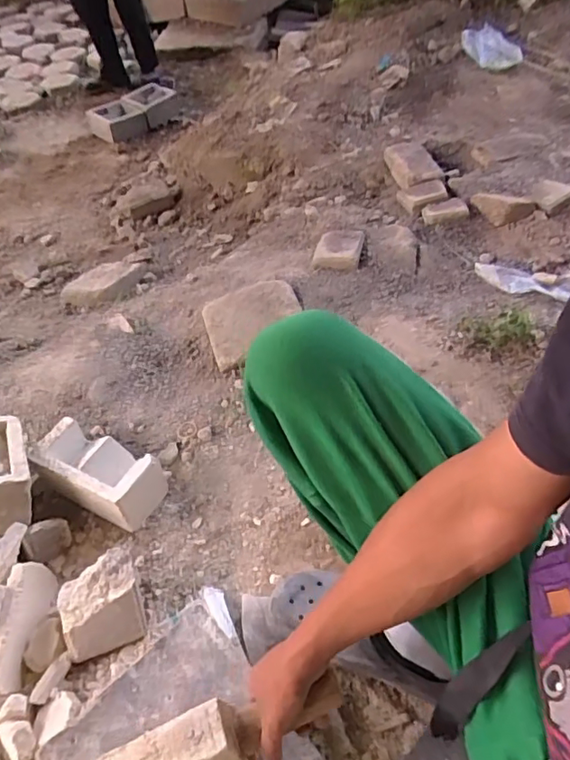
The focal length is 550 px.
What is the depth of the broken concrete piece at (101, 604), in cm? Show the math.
Endpoints: (107, 550), (135, 641)
Real span: about 13.4 cm
Span in the image = sqrt((135 - 107)^2 + (641 - 550)^2) = 95 px
Depth = focal length * real span / span in the image = 550 * 13.4 / 95 = 77.6 cm
